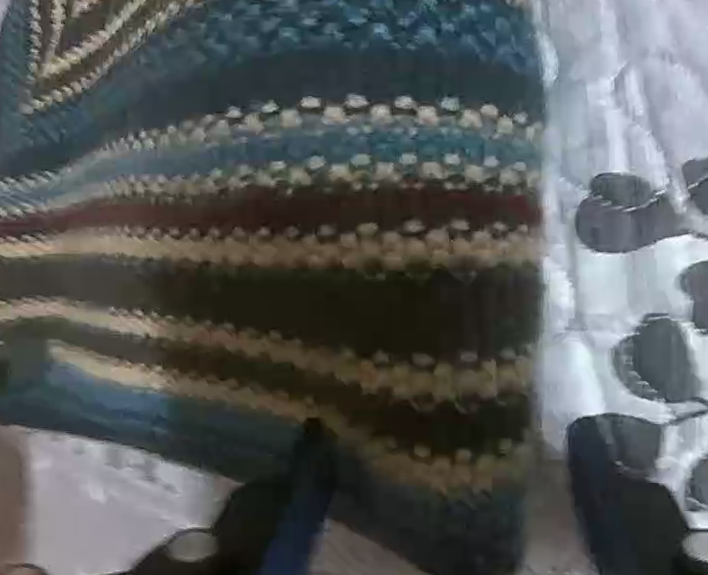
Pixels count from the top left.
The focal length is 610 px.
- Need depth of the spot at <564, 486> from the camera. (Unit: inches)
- Around 6.1 in.
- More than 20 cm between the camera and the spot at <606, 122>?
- No.
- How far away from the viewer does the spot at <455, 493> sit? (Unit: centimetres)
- The camera is 12.5 cm from the spot at <455, 493>.
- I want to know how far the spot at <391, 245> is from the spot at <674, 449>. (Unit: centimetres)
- About 9.2 cm, straight-line.
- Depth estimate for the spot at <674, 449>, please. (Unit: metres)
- About 0.136 m.
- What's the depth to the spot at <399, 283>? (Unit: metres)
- 0.118 m from the camera.
